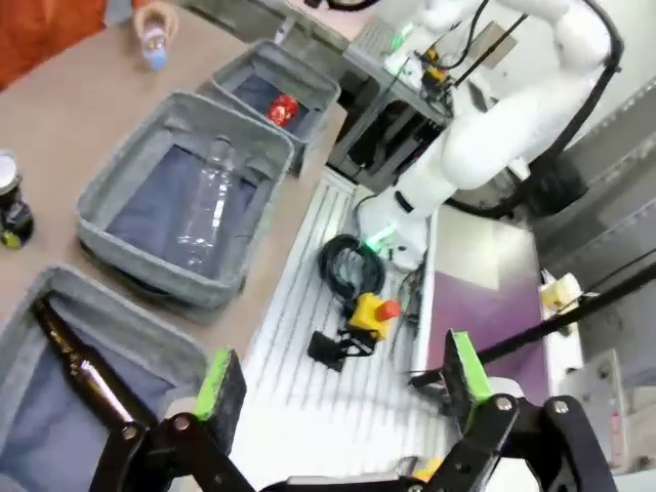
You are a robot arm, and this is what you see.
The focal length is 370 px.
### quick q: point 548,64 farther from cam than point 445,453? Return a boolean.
True

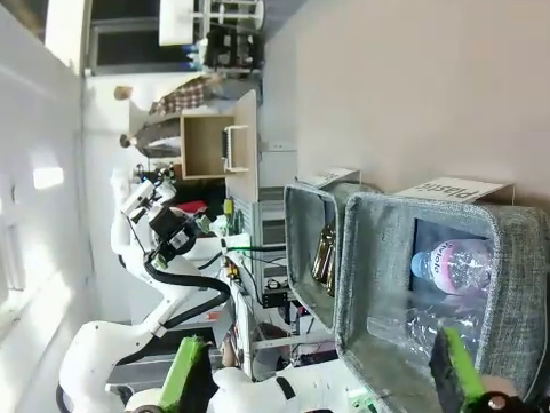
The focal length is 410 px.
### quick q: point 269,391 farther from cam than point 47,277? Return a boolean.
False

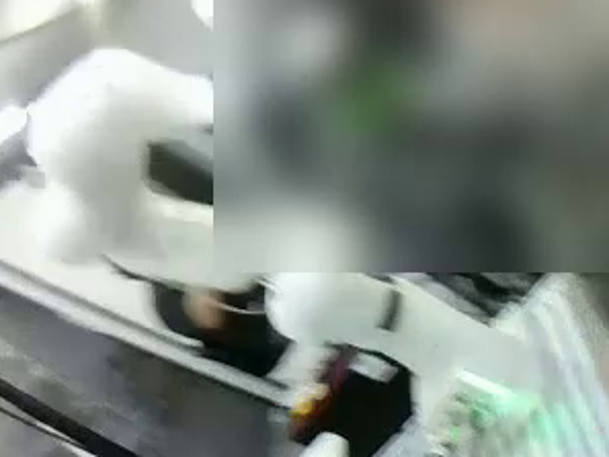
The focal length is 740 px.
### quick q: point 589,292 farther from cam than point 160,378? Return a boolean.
False

